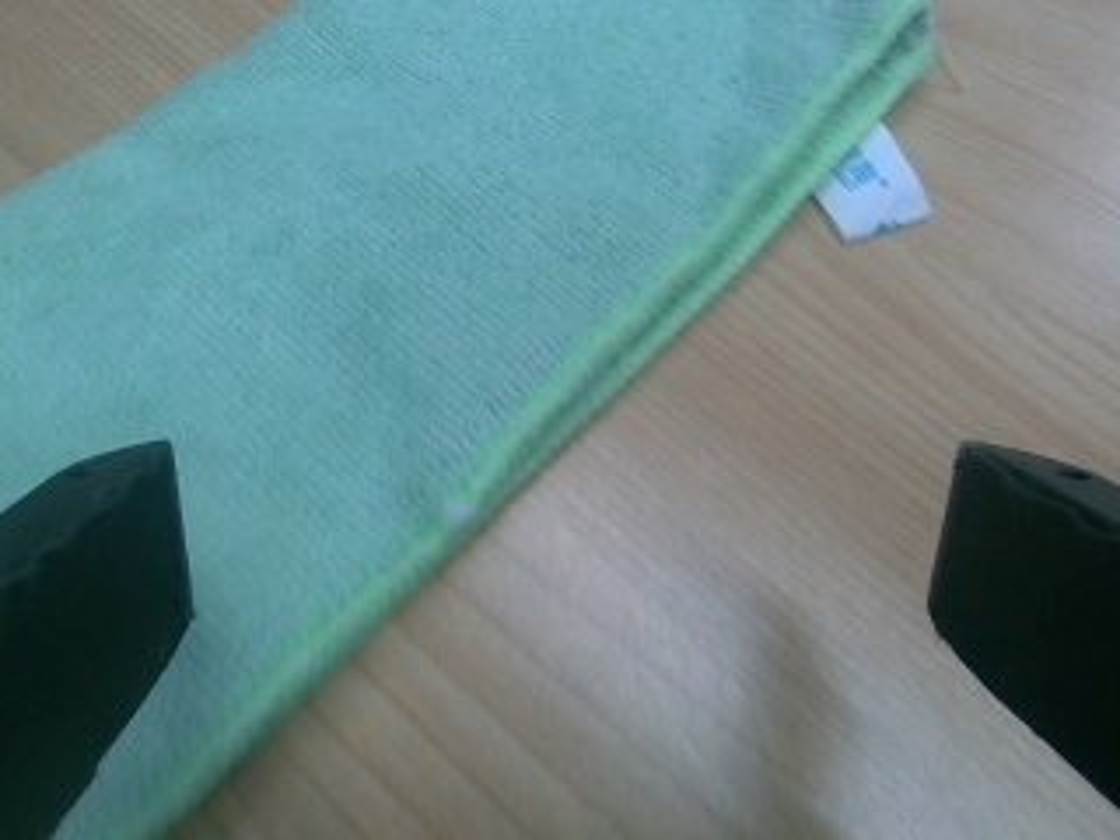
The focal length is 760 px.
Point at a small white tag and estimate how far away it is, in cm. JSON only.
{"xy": [873, 197], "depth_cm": 15.9}
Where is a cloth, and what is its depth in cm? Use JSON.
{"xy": [344, 281], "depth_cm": 14.9}
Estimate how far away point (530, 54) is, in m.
0.173
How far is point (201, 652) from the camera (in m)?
0.120
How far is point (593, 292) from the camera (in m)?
0.146
